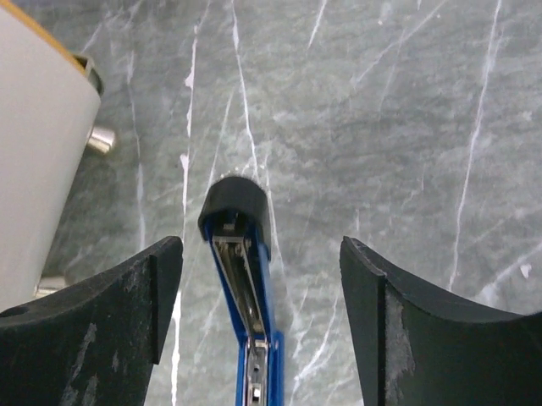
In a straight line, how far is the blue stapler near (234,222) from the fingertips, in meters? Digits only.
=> 0.015
